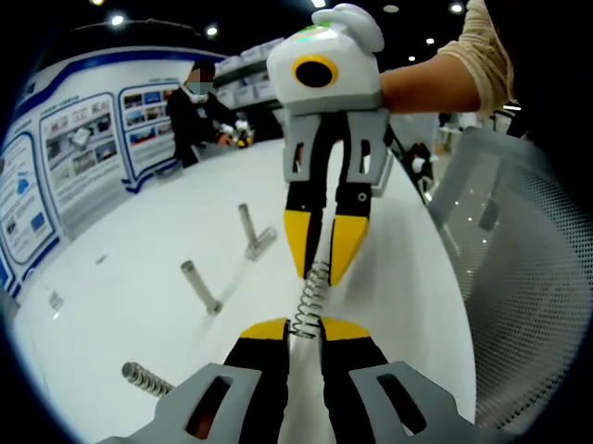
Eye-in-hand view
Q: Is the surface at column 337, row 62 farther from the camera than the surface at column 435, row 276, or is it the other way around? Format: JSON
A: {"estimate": "surface at column 435, row 276"}
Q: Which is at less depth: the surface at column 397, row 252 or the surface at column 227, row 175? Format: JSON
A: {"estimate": "surface at column 397, row 252"}
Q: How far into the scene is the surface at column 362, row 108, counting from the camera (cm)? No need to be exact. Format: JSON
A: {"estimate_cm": 12}
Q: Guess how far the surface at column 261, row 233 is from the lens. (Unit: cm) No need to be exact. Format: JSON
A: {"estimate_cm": 26}
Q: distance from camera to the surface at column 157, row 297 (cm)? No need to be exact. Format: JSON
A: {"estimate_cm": 18}
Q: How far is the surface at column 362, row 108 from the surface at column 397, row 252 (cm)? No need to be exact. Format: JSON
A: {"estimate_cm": 15}
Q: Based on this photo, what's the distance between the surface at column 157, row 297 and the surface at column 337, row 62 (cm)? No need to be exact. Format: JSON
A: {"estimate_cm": 28}
